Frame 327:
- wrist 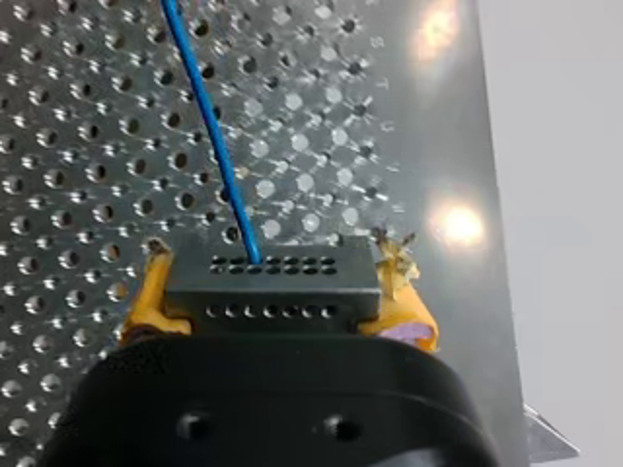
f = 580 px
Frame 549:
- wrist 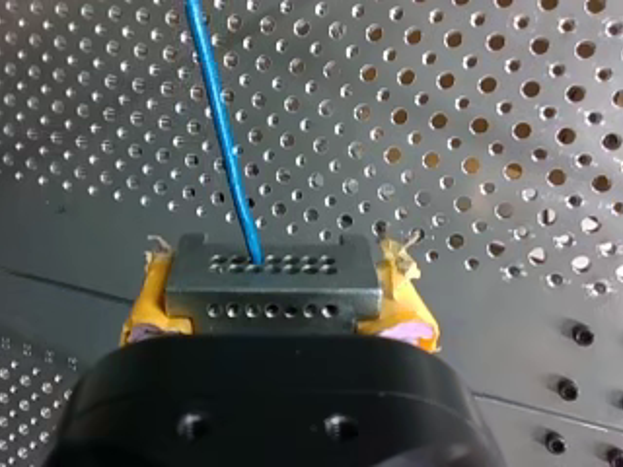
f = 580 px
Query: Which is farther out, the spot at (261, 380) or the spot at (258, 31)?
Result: I think the spot at (258, 31).
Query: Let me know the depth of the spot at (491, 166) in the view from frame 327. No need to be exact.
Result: 310 millimeters from the camera.
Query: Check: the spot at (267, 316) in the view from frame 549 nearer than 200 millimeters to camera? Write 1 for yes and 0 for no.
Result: 1
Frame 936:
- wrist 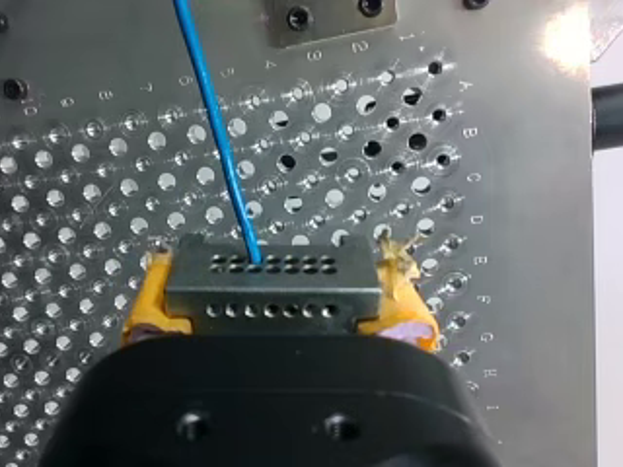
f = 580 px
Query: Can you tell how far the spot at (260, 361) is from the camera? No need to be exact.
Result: 85 millimeters or so.
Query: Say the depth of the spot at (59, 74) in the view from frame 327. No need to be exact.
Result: Maybe 291 millimeters.
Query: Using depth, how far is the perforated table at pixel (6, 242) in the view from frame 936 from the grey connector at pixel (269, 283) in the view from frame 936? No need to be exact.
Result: Estimated: 241 millimeters.
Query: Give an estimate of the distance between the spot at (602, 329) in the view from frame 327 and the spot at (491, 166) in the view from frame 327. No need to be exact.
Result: 112 millimeters
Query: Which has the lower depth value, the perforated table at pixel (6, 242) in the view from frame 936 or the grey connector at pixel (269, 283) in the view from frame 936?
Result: The grey connector, by the look of it.
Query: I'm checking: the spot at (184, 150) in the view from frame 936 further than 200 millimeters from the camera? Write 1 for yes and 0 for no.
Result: 1
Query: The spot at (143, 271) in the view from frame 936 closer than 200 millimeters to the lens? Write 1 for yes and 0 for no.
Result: 0
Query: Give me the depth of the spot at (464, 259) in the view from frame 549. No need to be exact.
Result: Its depth is about 317 millimeters.
